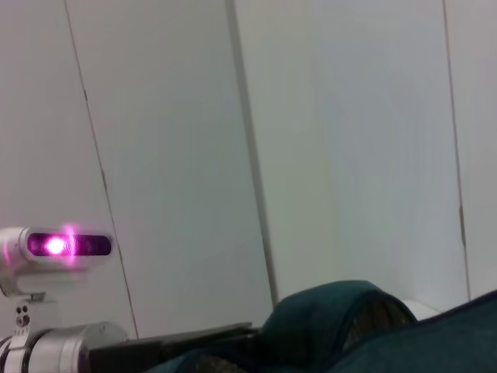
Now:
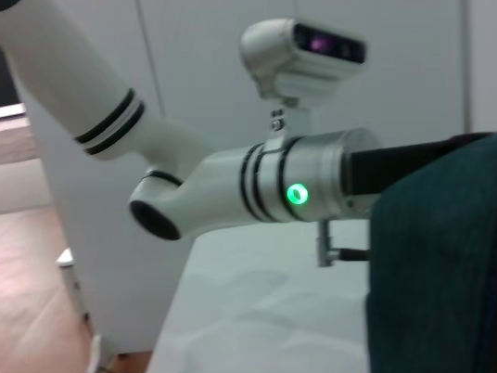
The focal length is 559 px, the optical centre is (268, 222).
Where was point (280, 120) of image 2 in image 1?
[24, 316]
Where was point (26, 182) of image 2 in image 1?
out of view
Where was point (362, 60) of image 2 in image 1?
[108, 253]
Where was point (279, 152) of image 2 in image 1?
[23, 349]
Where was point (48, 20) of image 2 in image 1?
out of view
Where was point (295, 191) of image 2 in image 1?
out of view
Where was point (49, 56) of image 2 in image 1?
out of view
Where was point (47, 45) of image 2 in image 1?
out of view
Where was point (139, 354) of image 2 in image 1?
out of view
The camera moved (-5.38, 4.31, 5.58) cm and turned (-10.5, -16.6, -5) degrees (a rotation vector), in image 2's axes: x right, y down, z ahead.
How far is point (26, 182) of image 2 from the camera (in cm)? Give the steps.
Match in image 1: out of view, so can't triangulate
Estimated depth ≈ 298.8 cm
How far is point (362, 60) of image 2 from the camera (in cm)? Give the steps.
Match in image 1: (108, 253)
Lens distortion: small
Corrected for the turn = (108, 253) rotated by (10.5, 16.6, 5) degrees = (276, 144)
Disparity in x = 276 - 362 = -86 px
Pixels from centre = 276 - 268 = 8 px
Depth = (focal length · move right - pixels from centre · move ahead) / disparity = (559 · (-5.38) - 8 · 5.58) / (-86) = (-3007.42 - 44.64) / (-86) = -3052.06 / (-86) = 35.5 cm
